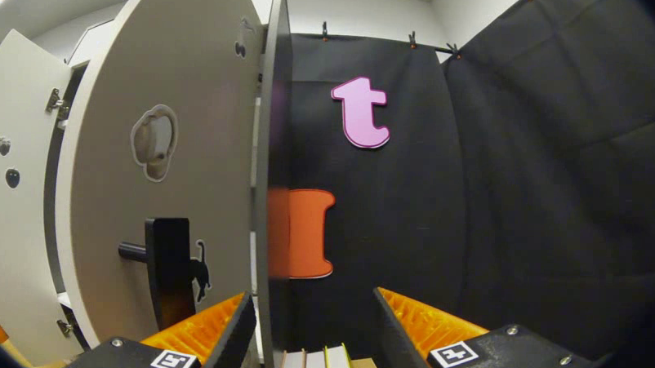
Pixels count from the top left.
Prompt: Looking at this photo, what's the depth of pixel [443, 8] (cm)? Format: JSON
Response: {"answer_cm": 133.8}

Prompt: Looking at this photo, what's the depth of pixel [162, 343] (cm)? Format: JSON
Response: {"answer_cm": 7.4}

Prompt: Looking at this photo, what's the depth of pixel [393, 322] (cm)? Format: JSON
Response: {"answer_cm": 10.6}

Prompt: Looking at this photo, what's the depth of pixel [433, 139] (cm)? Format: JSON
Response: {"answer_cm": 81.9}

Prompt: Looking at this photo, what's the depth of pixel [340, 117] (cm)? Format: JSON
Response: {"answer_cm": 81.0}

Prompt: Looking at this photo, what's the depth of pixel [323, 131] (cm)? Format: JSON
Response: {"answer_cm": 79.6}

